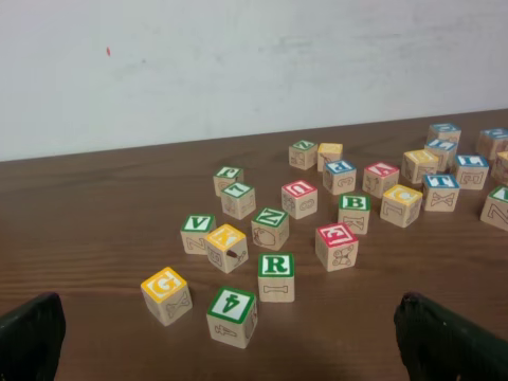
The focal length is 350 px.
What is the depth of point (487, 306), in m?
0.269
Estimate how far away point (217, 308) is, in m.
0.262
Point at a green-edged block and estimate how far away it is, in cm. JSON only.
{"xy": [274, 265], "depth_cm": 29.3}
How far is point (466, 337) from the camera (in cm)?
6.7
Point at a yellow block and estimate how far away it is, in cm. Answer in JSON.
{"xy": [166, 282], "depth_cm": 29.1}
